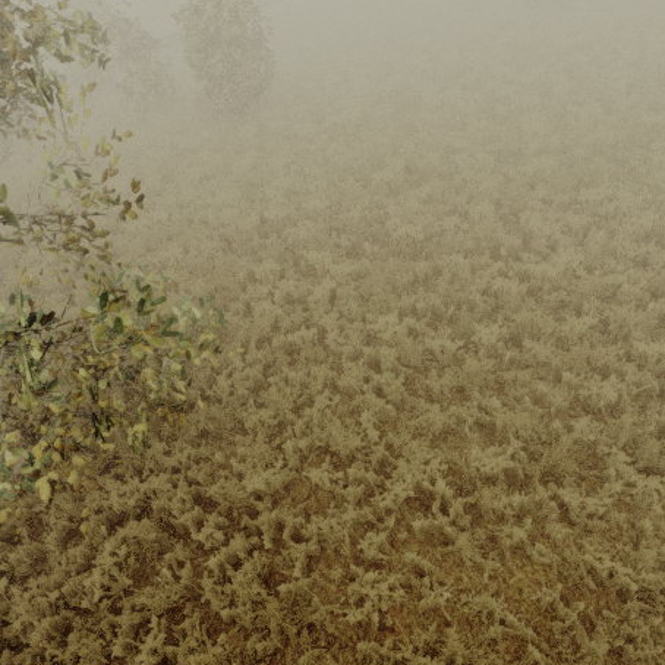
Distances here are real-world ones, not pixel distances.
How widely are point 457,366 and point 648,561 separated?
297 centimetres

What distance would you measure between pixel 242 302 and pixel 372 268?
2.74m

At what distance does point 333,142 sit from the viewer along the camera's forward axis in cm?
1357

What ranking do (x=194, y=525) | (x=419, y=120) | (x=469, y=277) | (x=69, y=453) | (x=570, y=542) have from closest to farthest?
(x=69, y=453) < (x=570, y=542) < (x=194, y=525) < (x=469, y=277) < (x=419, y=120)

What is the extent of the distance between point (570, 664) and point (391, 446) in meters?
2.90

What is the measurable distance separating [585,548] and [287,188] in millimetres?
9770

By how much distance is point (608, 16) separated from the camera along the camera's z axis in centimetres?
1674

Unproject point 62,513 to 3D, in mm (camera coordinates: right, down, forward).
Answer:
(-3980, 2645, 6622)

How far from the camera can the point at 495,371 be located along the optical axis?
7701mm

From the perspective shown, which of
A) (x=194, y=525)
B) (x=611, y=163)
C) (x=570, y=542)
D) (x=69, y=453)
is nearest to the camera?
(x=69, y=453)

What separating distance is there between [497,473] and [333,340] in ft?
10.7

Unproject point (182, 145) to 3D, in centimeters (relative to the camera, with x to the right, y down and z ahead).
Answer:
(-500, -621, 1476)

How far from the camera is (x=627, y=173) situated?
36.1ft

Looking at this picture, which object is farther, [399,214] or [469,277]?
[399,214]

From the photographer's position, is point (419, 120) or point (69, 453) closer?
point (69, 453)

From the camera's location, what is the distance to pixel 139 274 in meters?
6.59

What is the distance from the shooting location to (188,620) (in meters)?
5.43

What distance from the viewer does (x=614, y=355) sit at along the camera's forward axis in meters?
7.18

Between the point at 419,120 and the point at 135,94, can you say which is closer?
the point at 419,120

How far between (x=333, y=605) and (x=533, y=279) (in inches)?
247

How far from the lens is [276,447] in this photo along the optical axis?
282 inches

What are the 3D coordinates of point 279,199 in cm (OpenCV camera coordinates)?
(-137, -333, 1145)

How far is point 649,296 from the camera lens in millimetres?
7935
